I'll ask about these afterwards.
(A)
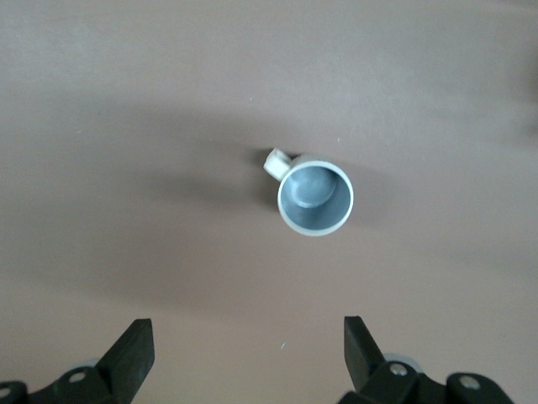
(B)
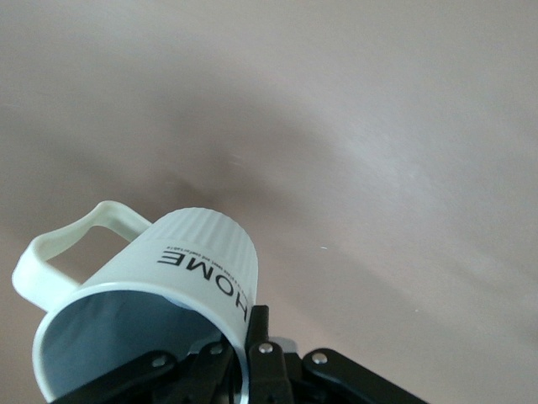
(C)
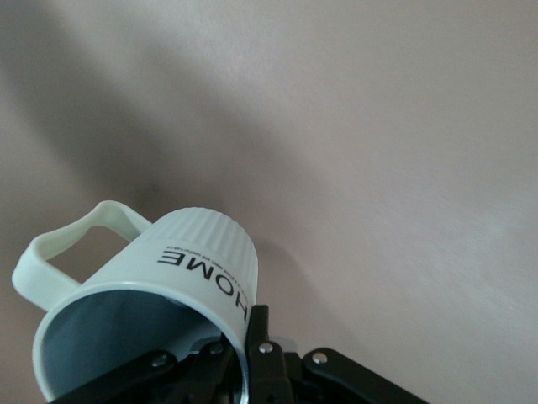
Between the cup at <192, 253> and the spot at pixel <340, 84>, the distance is 17.6 cm.
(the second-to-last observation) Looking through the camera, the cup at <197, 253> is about 14.5 cm away.
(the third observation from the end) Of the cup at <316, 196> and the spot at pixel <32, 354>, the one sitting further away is the spot at pixel <32, 354>.
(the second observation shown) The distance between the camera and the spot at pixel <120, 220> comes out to 23.5 cm.
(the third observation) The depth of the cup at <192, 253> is 14.2 cm.
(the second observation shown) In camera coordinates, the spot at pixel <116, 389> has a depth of 9.5 cm.
